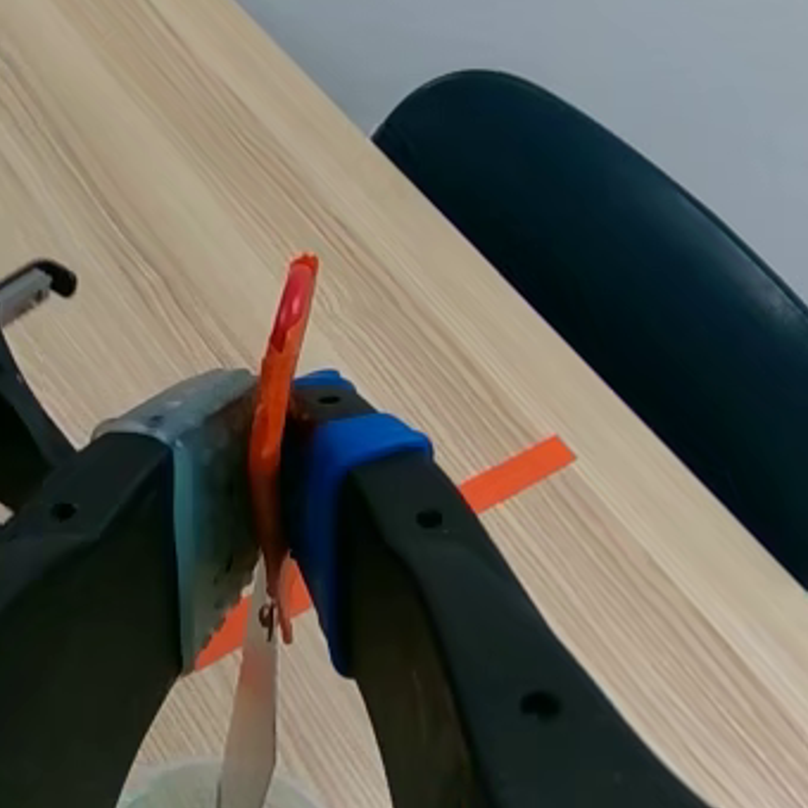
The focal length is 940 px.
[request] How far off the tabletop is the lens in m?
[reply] 0.403 m
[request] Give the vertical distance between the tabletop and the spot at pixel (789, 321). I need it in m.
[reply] 0.066 m
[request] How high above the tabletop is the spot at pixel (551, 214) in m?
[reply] 0.029 m
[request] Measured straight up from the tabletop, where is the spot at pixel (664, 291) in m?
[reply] 0.039 m
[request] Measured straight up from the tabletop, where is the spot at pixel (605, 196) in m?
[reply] 0.054 m
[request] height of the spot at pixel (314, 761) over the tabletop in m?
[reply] 0.000 m
